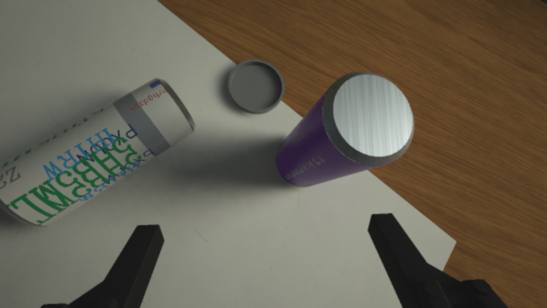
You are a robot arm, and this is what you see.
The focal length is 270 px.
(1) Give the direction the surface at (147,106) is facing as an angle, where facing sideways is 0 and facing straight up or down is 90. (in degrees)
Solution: 89 deg.
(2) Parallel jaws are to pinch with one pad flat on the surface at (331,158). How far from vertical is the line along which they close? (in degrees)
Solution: 90 deg.
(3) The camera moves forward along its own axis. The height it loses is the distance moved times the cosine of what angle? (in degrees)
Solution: 16 deg.
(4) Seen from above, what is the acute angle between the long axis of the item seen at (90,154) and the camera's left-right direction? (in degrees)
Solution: 39 deg.
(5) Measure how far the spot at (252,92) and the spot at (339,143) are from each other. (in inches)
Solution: 6.2in.
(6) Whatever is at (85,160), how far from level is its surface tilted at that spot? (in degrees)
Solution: 22 deg.
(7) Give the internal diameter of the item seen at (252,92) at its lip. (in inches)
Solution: 2.0in.
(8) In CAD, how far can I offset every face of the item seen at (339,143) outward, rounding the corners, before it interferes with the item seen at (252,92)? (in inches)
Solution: 1.3in.
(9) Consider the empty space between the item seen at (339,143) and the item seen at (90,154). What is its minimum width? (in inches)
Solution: 3.0in.
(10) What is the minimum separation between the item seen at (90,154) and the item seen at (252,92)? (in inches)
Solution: 1.8in.
